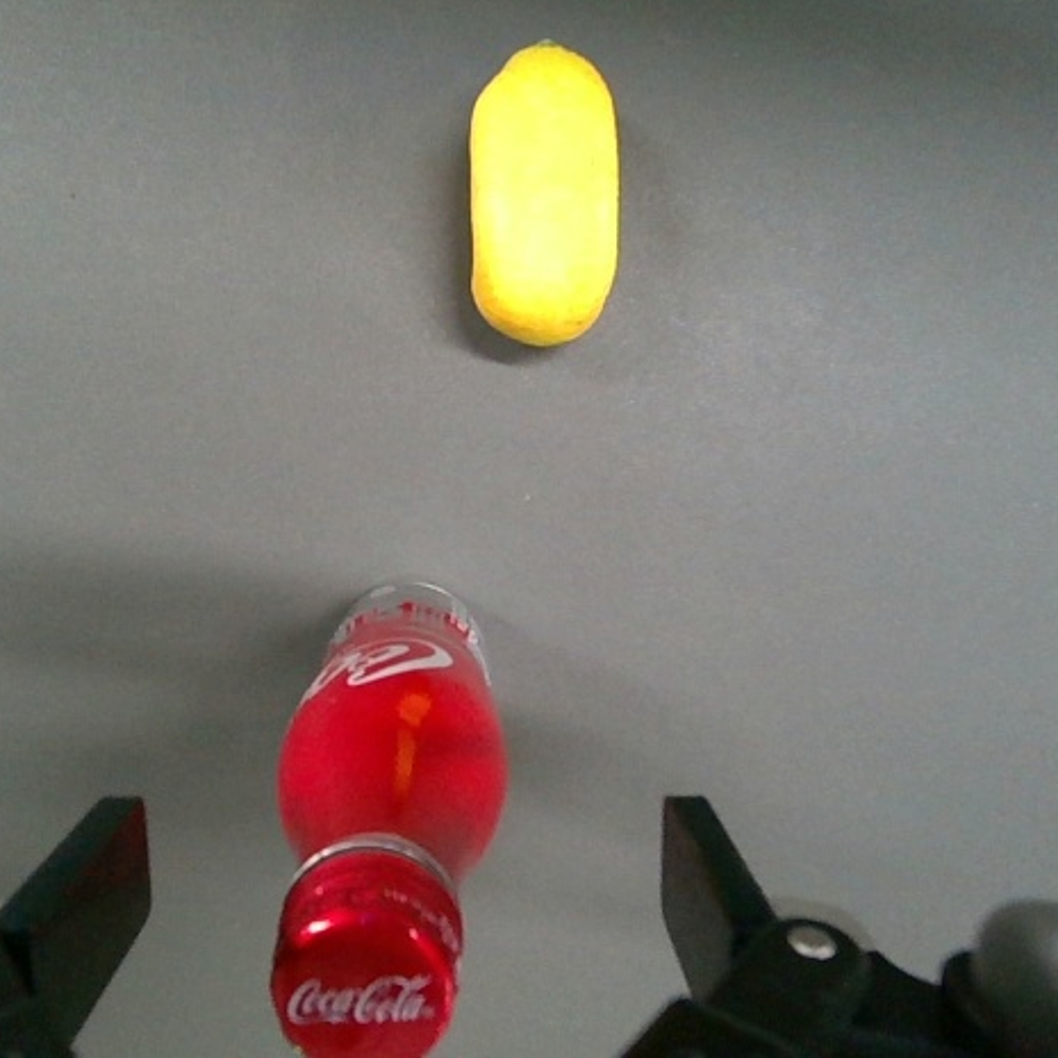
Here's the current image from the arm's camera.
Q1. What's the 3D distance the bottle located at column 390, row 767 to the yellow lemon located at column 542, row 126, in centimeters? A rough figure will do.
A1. The vector from the bottle located at column 390, row 767 to the yellow lemon located at column 542, row 126 has a length of 17 cm.

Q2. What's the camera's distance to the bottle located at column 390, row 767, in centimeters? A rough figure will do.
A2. The bottle located at column 390, row 767 lies at roughly 17 cm from the camera.

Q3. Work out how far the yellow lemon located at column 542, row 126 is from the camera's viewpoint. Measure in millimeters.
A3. The depth of the yellow lemon located at column 542, row 126 is 235 mm.

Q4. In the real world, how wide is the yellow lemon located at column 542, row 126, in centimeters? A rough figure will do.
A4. Edge to edge, the yellow lemon located at column 542, row 126 spans 4 cm.

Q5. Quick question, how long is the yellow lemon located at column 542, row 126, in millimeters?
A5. Measured end to end, the yellow lemon located at column 542, row 126 is approximately 84 mm.

